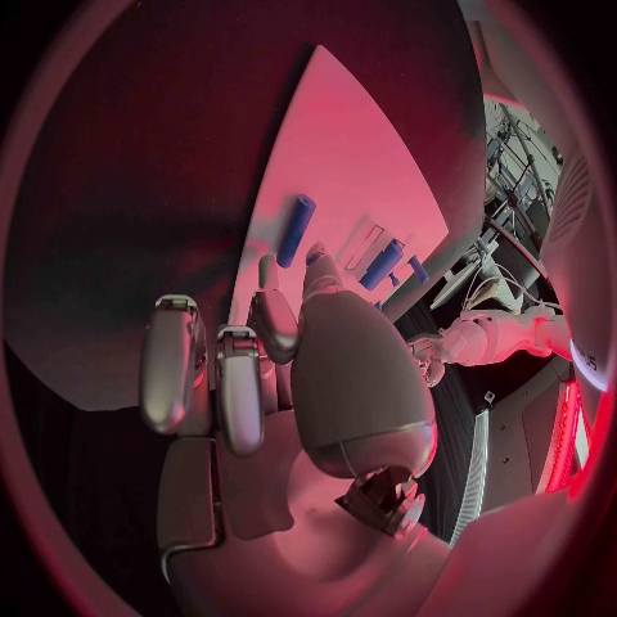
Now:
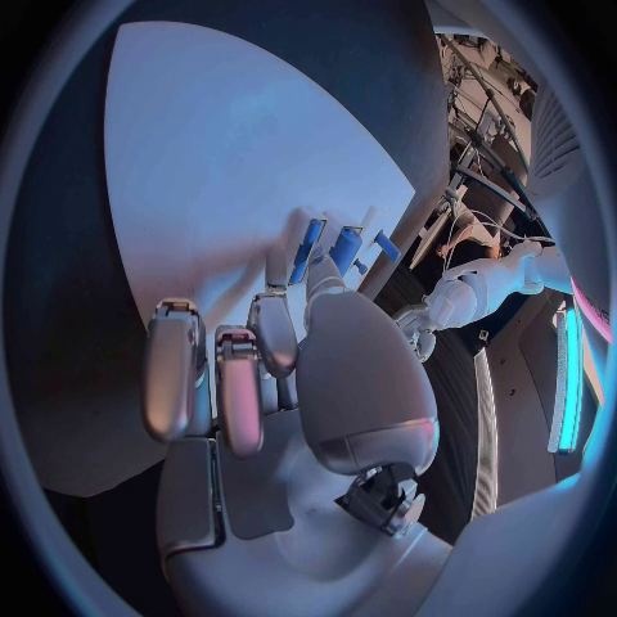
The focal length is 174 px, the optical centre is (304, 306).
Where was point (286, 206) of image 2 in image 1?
[359, 209]
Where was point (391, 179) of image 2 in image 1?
[431, 214]
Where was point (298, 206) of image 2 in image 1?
[366, 212]
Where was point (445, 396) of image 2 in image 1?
[440, 443]
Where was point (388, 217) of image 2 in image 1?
[422, 247]
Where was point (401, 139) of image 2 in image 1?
[444, 185]
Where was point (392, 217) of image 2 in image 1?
[425, 248]
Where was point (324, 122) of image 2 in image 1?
[396, 161]
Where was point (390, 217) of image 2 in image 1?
[423, 247]
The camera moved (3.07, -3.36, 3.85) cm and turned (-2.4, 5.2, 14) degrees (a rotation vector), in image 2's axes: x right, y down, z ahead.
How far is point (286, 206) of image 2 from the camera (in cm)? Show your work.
In image 1: (359, 209)
Lens distortion: too large to triangulate
Depth ≈ 10.9 cm
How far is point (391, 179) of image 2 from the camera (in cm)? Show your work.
In image 1: (431, 214)
Lens distortion: too large to triangulate
Depth ≈ 17.6 cm
